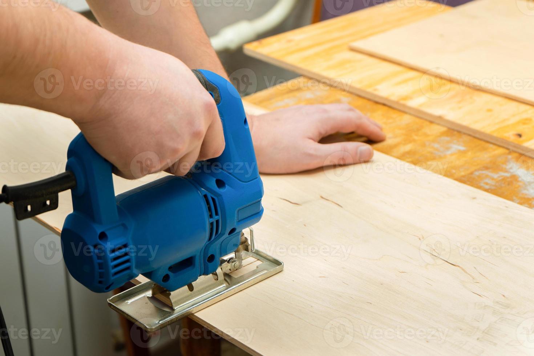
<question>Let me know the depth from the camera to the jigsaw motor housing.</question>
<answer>28.5 inches</answer>
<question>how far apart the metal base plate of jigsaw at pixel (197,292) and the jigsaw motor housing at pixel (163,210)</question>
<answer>3.8 inches</answer>
